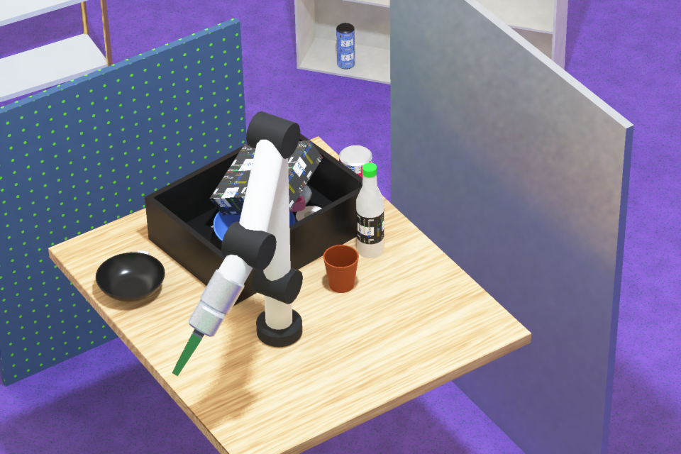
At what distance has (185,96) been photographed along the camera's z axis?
5.578 metres

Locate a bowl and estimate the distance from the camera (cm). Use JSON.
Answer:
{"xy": [130, 276], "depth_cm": 500.6}

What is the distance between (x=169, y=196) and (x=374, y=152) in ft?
4.896

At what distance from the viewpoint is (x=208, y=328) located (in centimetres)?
442.6

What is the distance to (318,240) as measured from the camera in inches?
197.55

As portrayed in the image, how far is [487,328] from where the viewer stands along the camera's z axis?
4.862 metres

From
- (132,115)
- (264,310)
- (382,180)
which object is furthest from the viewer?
(382,180)

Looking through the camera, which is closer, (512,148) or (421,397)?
(512,148)

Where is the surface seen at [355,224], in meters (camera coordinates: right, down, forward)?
(0.034, -0.005, 5.077)

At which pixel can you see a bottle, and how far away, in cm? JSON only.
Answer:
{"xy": [369, 215], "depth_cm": 496.6}

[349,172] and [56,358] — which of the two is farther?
[56,358]

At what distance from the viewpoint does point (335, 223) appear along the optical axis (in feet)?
16.493

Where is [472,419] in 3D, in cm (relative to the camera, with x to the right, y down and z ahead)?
(32.3, 47.3, 565.1)

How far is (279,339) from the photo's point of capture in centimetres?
481.1

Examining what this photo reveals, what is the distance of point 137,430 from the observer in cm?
564.2

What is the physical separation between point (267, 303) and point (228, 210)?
1.157 feet

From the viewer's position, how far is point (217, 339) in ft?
15.919

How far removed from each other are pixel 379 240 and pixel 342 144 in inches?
59.41

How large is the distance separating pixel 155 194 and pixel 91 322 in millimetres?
869
